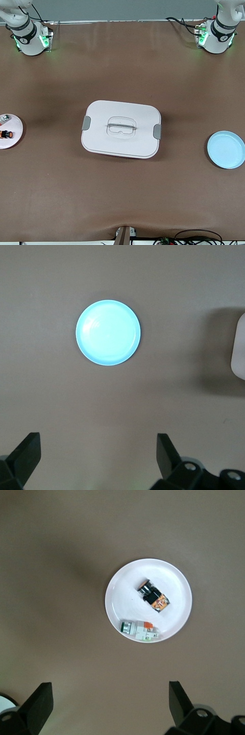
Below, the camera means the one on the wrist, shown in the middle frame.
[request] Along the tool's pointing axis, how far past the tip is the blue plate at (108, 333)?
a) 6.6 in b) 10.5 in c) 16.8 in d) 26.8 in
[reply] c) 16.8 in
